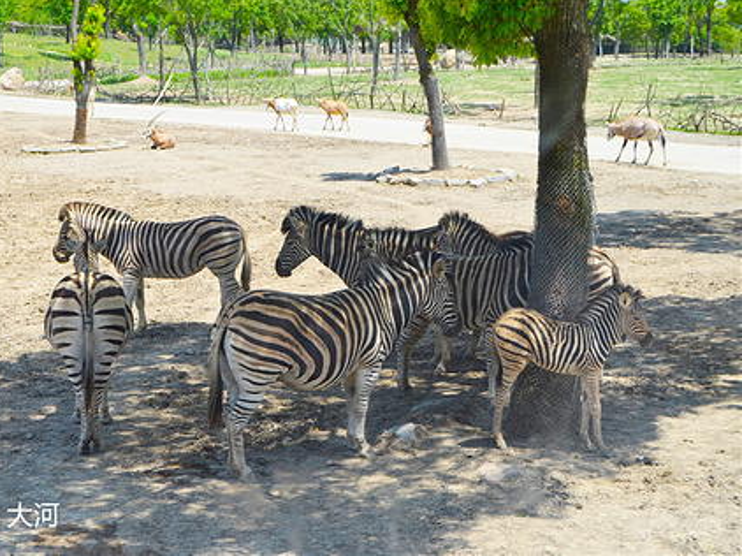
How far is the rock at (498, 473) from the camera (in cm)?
725.8
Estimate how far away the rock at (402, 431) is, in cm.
802.3
